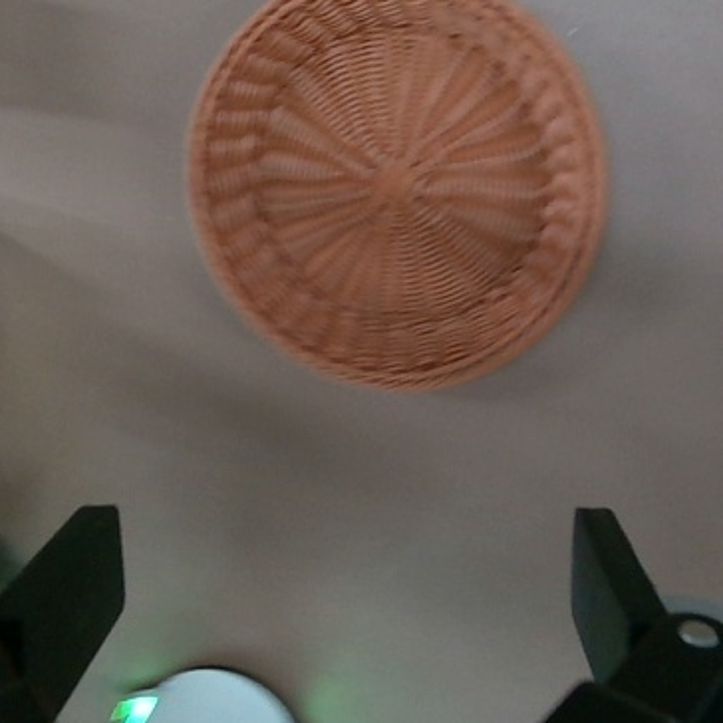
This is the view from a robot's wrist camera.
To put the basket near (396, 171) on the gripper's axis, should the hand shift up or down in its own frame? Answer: up
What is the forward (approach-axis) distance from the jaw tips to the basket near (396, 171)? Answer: 42.0 cm
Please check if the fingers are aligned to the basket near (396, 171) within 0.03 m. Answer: no
